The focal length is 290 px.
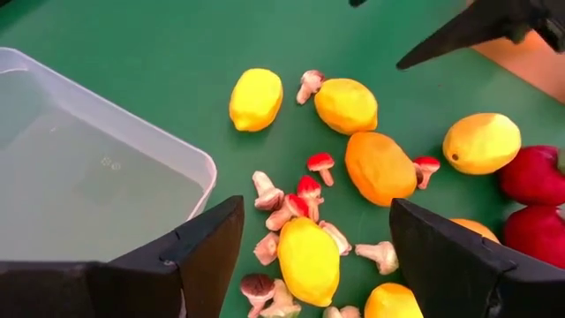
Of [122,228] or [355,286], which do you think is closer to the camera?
[122,228]

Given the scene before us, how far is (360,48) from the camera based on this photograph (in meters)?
0.365

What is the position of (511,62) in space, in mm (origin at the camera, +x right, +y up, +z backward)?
(325, 143, -405)

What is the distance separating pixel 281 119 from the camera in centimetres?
30.1

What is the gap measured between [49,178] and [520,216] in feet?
1.434

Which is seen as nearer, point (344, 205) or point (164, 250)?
point (164, 250)

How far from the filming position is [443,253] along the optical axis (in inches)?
2.79

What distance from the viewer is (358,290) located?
25.8 centimetres

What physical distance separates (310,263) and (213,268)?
0.488 feet

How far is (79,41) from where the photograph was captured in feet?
0.924

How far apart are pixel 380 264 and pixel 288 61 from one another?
237 mm

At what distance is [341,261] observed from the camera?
0.865 feet

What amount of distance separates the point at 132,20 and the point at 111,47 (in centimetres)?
4.1

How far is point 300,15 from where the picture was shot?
14.23 inches

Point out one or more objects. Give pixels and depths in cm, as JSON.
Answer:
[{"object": "lemon", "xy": [308, 260], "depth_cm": 21.6}]

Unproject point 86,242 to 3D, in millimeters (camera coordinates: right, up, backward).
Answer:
(-156, -63, -222)

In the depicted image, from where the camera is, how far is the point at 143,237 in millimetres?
233

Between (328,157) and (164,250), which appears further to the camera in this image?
(328,157)
